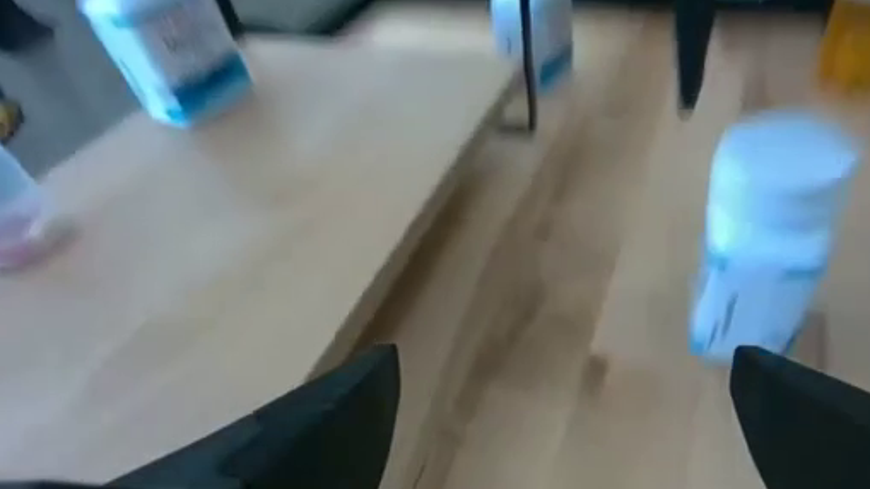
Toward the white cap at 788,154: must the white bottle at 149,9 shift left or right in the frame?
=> Right.
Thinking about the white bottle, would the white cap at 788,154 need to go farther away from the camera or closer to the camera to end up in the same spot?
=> Farther.
